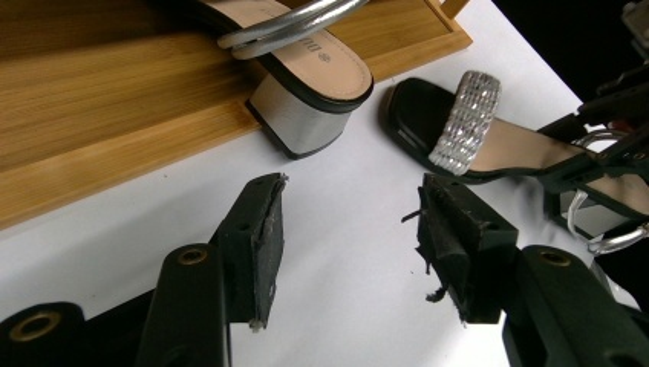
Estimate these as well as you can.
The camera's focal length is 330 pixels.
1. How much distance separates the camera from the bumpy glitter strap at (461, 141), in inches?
Close to 9.6 inches.
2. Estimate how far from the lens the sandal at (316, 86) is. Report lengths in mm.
Estimated at 166 millimetres.
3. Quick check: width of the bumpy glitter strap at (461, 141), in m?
Roughly 0.029 metres.
